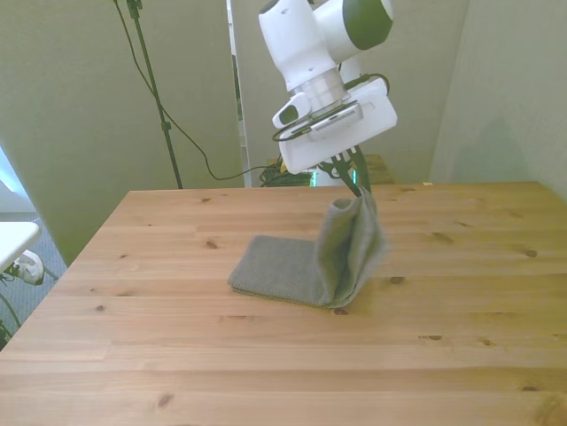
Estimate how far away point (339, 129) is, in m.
0.571
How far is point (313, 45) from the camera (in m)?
0.514
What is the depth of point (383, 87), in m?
0.564
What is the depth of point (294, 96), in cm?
54.9
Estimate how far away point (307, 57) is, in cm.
51.8
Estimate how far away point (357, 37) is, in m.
0.546
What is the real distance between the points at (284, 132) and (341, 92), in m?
0.107
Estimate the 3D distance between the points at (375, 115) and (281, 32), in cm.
19.3
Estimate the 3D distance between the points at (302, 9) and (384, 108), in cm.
19.3
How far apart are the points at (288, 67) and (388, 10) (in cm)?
17.4
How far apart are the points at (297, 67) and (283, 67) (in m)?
0.023
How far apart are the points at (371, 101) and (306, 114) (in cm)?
10.9
